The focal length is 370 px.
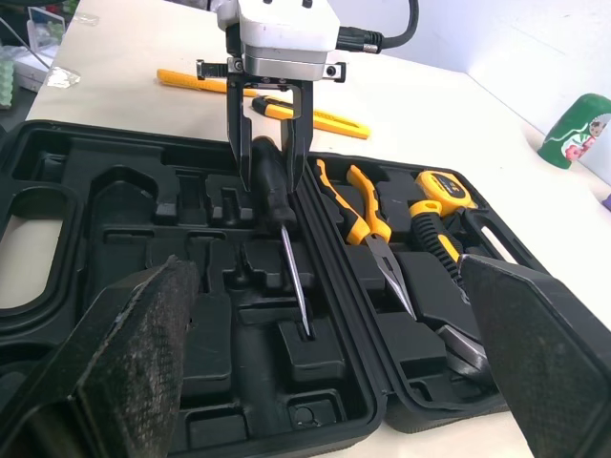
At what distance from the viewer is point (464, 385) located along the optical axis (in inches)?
8.36

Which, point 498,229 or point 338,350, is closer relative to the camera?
point 338,350

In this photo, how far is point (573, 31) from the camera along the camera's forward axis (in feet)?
2.149

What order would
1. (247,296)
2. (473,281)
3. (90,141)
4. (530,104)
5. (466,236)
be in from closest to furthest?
(473,281) → (247,296) → (90,141) → (466,236) → (530,104)

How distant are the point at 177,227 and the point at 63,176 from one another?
76 millimetres

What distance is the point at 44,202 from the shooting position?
21.9 cm

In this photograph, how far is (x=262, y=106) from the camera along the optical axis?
41.6cm

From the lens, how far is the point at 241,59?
23.2 centimetres

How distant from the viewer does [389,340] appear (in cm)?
20.5

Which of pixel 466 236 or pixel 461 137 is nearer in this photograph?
pixel 466 236

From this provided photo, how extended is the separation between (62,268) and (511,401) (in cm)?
19.3

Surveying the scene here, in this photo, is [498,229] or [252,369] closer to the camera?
[252,369]

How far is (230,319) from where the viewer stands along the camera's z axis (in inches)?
7.59

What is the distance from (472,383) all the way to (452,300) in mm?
51

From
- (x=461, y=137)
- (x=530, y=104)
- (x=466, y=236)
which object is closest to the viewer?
(x=466, y=236)

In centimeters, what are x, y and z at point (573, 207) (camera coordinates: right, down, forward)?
(35.1, -3.1, 48.8)

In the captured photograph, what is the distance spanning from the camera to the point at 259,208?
0.868 feet

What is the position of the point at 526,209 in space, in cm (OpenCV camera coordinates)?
(26.0, -2.5, 44.0)

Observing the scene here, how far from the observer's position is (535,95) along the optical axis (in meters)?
0.712

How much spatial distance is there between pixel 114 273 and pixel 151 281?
149 millimetres

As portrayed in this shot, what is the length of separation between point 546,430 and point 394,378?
0.128 metres

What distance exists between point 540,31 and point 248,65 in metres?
0.766

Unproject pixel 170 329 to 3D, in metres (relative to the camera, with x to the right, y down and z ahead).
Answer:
(-0.028, 0.020, 0.077)
